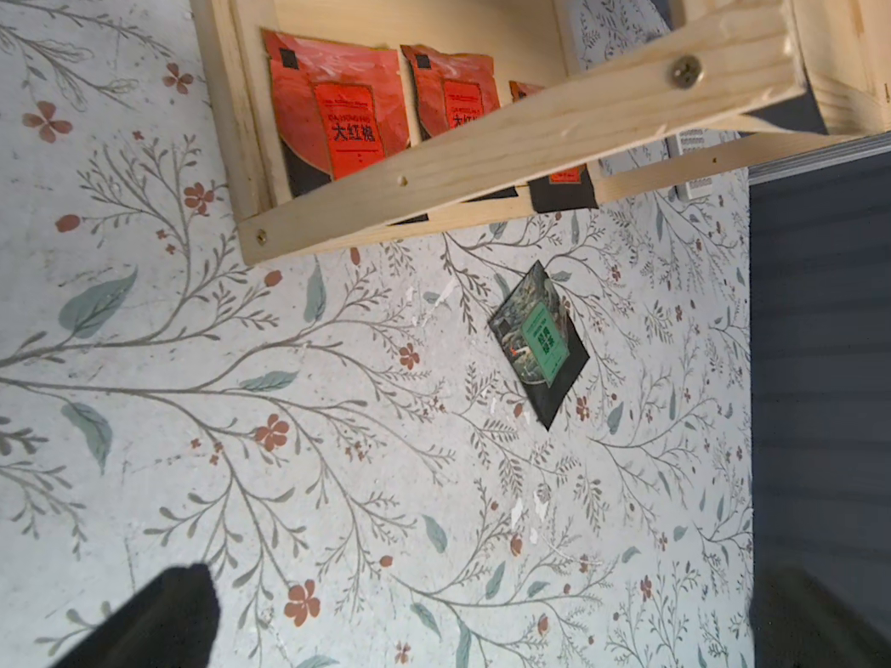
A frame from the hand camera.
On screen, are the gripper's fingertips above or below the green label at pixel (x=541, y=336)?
below
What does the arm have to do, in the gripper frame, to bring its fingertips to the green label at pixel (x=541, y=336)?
4.8 centimetres right / 13.8 centimetres down / 28.5 centimetres forward
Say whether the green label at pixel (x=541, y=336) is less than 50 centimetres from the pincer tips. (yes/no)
yes
